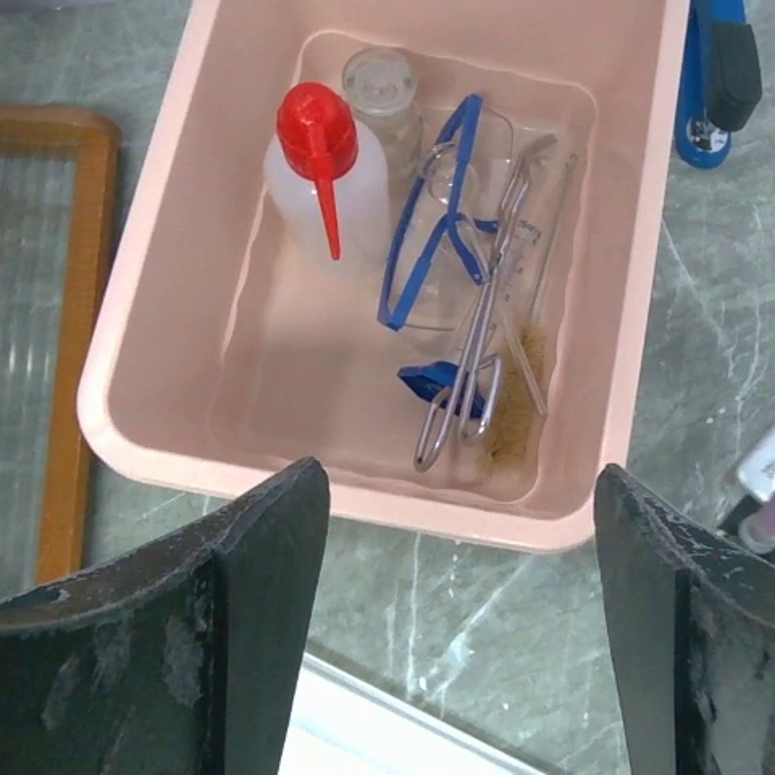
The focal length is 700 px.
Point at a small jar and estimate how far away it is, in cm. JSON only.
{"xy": [378, 76], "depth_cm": 36.0}
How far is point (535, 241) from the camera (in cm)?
43.3
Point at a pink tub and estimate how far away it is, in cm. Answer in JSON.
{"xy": [241, 380], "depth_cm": 39.5}
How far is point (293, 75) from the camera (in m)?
0.403
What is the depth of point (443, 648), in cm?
39.9
